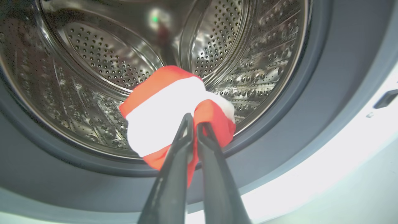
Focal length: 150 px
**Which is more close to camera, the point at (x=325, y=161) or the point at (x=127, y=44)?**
The point at (x=325, y=161).

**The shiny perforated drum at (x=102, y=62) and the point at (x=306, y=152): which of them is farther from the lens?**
The shiny perforated drum at (x=102, y=62).

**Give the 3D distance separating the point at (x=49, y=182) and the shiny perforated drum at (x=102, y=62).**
36.8 centimeters.

